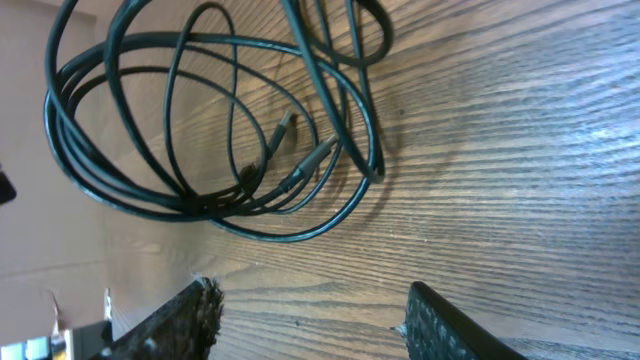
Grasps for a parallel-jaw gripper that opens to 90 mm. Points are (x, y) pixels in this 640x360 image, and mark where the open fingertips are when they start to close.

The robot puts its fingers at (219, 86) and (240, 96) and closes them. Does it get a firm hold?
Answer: No

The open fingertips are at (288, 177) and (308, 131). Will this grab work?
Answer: No

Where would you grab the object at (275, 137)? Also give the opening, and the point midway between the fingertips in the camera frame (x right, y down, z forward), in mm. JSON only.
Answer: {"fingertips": [[225, 104], [232, 76]], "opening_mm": 27, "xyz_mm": [-83, -82, 303]}

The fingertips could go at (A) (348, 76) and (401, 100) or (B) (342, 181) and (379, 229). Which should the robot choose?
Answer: B

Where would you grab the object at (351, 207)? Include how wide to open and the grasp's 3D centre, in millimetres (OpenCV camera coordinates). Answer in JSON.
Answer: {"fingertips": [[342, 192], [370, 228]], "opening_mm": 28, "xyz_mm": [23, 18, 191]}

